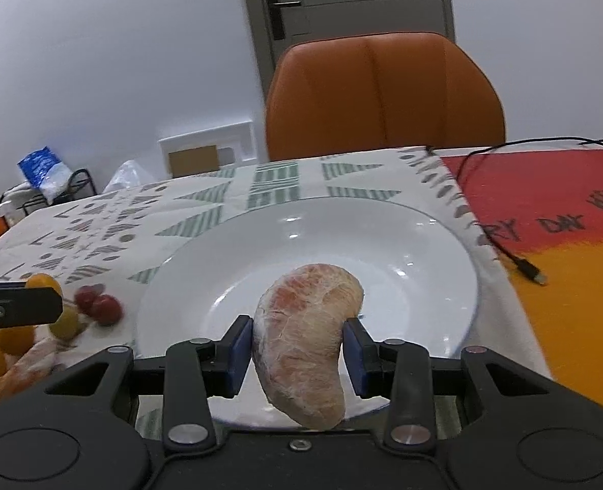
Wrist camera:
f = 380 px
<question>Please tell me the depth of the peeled citrus segment seen at [307, 340] as seen from the camera.</question>
<answer>4.8 inches</answer>
<question>Which of these two is further from the camera: the white plate seen at [417, 253], pixel [161, 63]?</question>
<answer>Pixel [161, 63]</answer>
<question>Find which of pixel [385, 178] and pixel [373, 1] lies farther from the camera.</question>
<answer>Pixel [373, 1]</answer>
<question>Let me know the depth of pixel [94, 205].</question>
<answer>20.1 inches</answer>
<question>What's the range from the camera to pixel [152, 175]?</question>
<answer>70.6 inches</answer>
